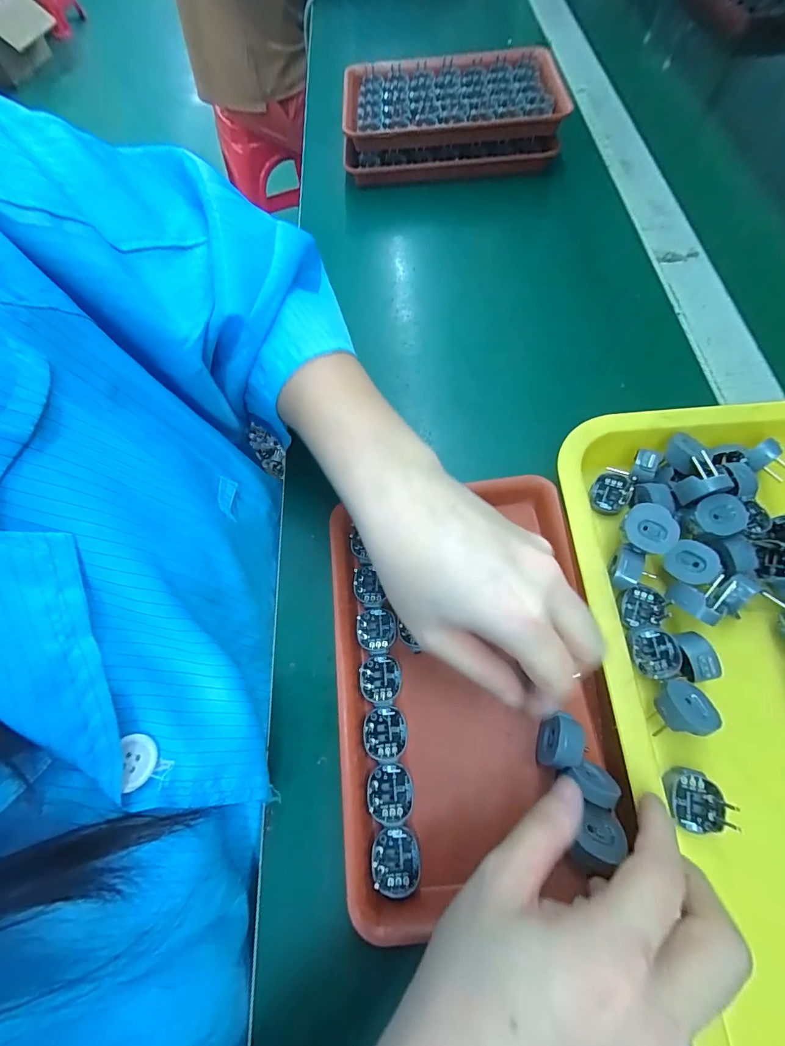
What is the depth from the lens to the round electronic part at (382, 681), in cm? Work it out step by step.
Edge pixels: (380, 655), (380, 706)
Physical size across the line of sight ~ 3.1 cm
Apparent size = 706 - 655 = 51 px
Focal length ~ 400 px
Distance = focal length * physical size / apparent size = 400 * 3.1 / 51 = 24.3 cm
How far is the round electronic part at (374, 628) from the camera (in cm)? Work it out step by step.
Edge pixels: (376, 608), (376, 654)
Physical size across the line of sight ~ 2.9 cm
Apparent size = 654 - 608 = 46 px
Distance = focal length * physical size / apparent size = 400 * 2.9 / 46 = 25.2 cm
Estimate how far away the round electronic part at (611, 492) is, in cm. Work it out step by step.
Edge pixels: (611, 469), (611, 516)
Physical size across the line of sight ~ 3.3 cm
Apparent size = 516 - 469 = 47 px
Distance = focal length * physical size / apparent size = 400 * 3.3 / 47 = 28.1 cm
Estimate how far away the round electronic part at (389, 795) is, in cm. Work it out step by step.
Edge pixels: (390, 764), (390, 828)
Physical size across the line of sight ~ 3.5 cm
Apparent size = 828 - 764 = 64 px
Distance = focal length * physical size / apparent size = 400 * 3.5 / 64 = 21.9 cm
